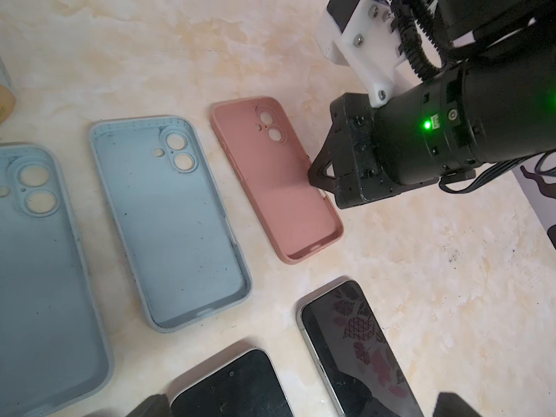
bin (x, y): Not in view.
the pink silicone case @ [276, 179] left or right of hand: left
